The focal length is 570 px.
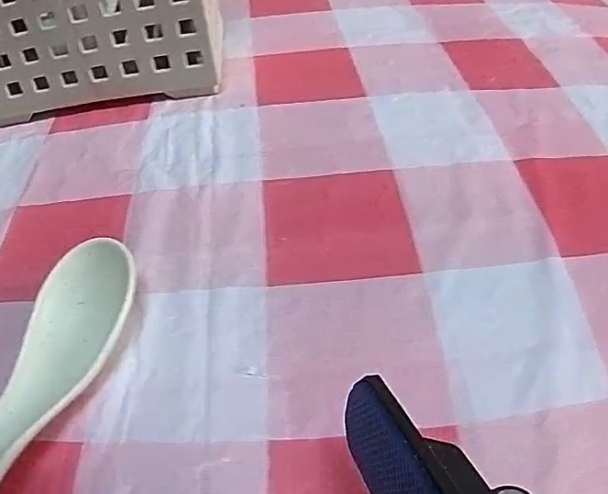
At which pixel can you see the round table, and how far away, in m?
(555, 203), 0.223 m

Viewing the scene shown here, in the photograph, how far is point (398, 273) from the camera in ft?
0.662

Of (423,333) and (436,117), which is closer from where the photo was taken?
(423,333)

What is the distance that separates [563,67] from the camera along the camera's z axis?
11.85 inches

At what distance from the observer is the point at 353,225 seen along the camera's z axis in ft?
0.719

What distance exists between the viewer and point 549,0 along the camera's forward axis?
1.218 ft

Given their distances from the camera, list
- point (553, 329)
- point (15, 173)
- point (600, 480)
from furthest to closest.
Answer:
point (15, 173)
point (553, 329)
point (600, 480)

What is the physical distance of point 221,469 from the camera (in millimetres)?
153

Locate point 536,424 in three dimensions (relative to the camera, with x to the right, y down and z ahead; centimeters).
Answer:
(7.4, 5.3, 15.9)

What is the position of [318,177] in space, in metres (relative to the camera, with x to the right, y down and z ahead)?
(0.007, -0.029, 0.239)

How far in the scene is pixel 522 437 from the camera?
156 mm

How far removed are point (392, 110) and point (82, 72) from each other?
0.161 m

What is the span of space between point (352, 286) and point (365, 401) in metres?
0.083

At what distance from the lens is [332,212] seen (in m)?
0.224

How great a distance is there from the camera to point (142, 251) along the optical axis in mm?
214

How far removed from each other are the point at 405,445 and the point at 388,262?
0.113 metres

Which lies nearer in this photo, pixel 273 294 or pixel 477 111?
pixel 273 294

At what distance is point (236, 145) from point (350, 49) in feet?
0.365
